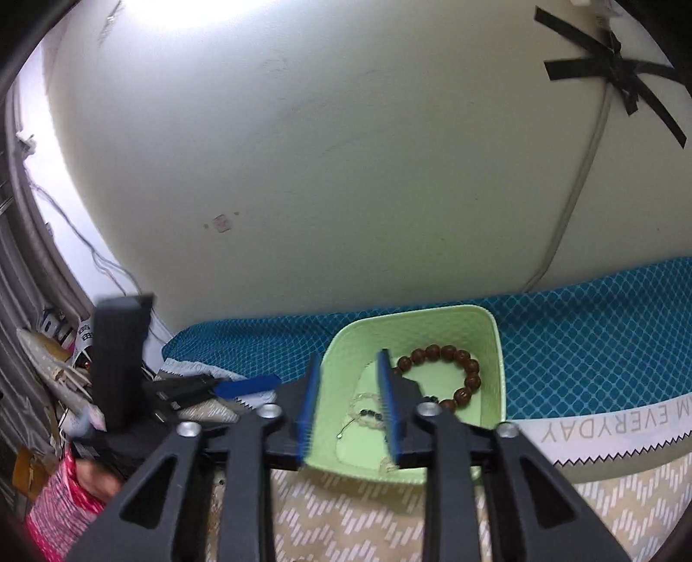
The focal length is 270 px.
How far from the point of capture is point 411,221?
0.242 metres

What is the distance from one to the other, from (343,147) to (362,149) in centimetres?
1.8

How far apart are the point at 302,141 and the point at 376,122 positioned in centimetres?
7.4

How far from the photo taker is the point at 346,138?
0.683ft

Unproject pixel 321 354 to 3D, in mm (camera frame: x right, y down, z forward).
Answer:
(-36, 85, 352)

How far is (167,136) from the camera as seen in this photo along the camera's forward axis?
0.257m

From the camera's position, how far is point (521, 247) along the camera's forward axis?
21.4 centimetres

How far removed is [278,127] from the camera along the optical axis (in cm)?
21.8

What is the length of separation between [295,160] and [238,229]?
13.8 centimetres

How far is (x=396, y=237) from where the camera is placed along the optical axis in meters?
0.260

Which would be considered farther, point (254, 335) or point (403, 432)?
point (254, 335)

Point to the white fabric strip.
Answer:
[606, 437]

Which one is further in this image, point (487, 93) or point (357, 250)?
point (357, 250)

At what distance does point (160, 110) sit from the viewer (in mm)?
229

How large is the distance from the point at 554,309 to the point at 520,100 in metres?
0.199

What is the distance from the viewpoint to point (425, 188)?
21.6 centimetres

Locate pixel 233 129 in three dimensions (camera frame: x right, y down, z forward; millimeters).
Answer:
(-125, -178, 231)

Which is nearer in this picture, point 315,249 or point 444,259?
point 444,259
